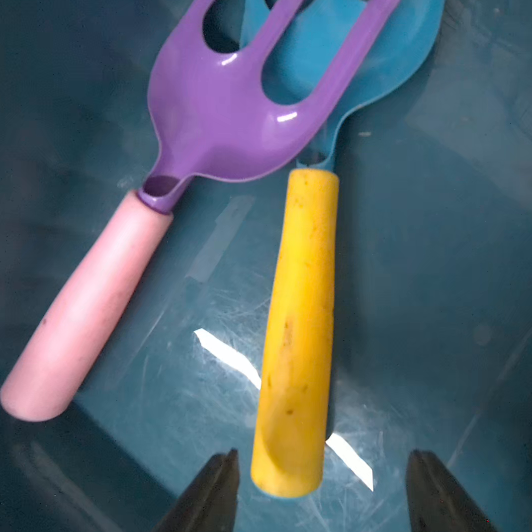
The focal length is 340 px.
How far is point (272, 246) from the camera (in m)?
0.130
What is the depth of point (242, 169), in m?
0.119
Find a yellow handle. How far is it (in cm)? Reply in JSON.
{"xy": [292, 410], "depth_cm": 10.5}
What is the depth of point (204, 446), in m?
0.146
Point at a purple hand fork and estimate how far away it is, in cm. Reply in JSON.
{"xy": [228, 136], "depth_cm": 12.0}
